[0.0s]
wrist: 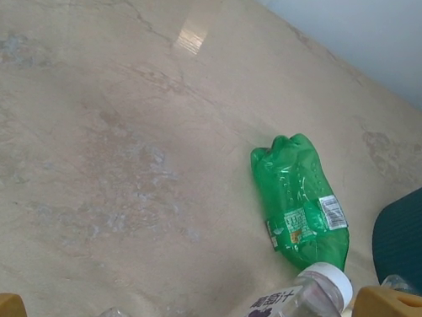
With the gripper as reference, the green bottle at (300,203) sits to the right.
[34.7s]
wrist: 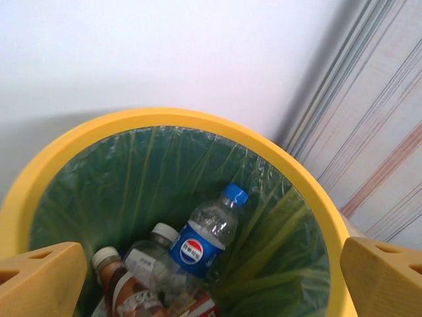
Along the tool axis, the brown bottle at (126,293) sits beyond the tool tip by 11.3 cm.
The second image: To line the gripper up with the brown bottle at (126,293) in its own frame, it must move 18.2 cm down.
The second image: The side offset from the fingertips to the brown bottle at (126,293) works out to 9.1 cm left.
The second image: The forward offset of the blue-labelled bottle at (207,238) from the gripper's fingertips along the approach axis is 15.6 cm.
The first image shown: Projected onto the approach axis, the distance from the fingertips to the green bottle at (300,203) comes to 19.1 cm.
